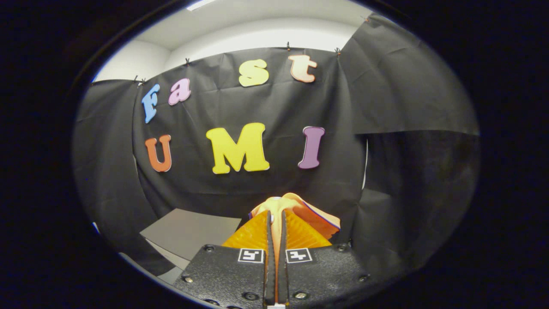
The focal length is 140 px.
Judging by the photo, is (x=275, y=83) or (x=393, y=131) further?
(x=275, y=83)

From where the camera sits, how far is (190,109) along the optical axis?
0.74 metres

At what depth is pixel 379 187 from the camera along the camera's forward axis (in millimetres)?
617

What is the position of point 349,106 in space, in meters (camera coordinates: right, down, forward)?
(0.435, -0.352, 0.709)

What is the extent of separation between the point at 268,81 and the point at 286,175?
689 mm

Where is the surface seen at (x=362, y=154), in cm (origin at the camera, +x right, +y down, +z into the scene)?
(50.8, -1.5, 72.8)

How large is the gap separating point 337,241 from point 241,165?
1013 mm

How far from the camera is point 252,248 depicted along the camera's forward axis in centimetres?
7.0

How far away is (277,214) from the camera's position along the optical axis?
130mm

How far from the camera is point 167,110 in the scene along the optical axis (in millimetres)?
728

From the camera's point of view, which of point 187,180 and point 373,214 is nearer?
point 373,214

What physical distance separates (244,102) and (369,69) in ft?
2.42

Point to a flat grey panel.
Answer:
(188, 231)

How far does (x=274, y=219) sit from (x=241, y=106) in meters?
0.79

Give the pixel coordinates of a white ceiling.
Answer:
(255,8)

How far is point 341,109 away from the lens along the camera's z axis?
74.4 centimetres

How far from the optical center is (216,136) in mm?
773

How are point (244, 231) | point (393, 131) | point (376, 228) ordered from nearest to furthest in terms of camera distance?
1. point (244, 231)
2. point (393, 131)
3. point (376, 228)

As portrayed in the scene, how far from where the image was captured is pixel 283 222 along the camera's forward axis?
0.363 ft
